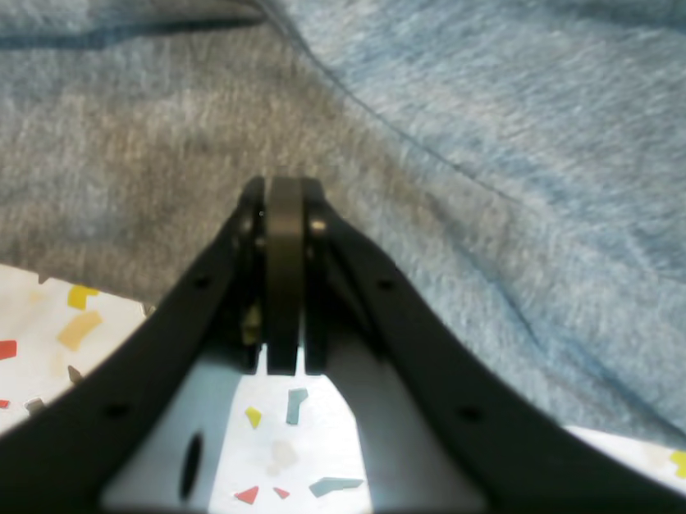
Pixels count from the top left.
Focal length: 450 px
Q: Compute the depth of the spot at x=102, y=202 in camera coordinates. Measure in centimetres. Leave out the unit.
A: 13
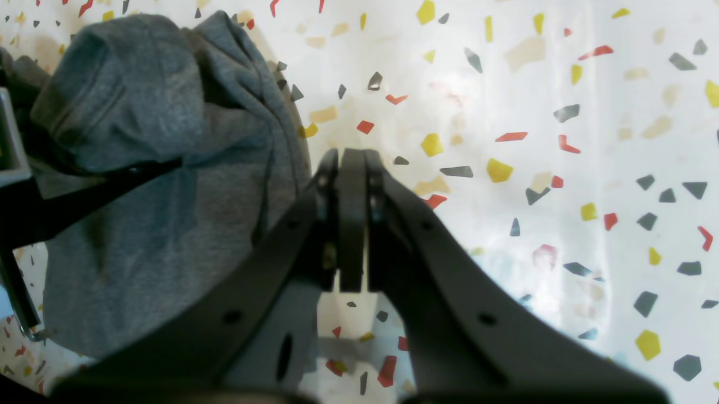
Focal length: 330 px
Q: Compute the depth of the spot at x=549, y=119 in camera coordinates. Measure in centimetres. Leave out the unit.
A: 16
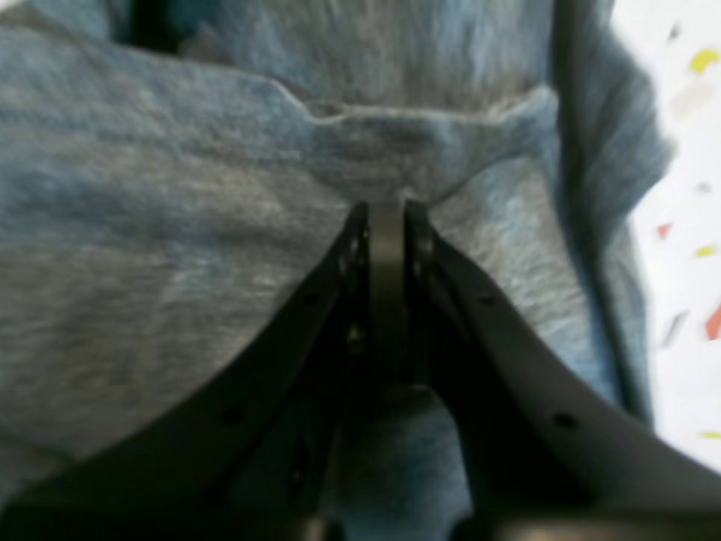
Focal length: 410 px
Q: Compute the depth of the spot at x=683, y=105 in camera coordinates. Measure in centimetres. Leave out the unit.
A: 14
